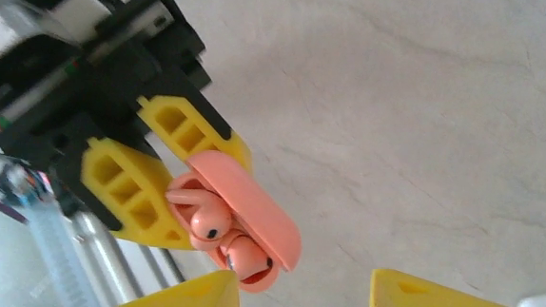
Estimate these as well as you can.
So in this frame, is the tiny salmon-pink plastic earbud at 211,218 off to the left or the right of the gripper?

left

Seen in this image, does the salmon-pink charging case at 258,219 lie right or left of the gripper?

left

Does forward motion of 0.02 metres put the gripper's fingertips on the far side of the point level with the salmon-pink charging case at 258,219?

No.

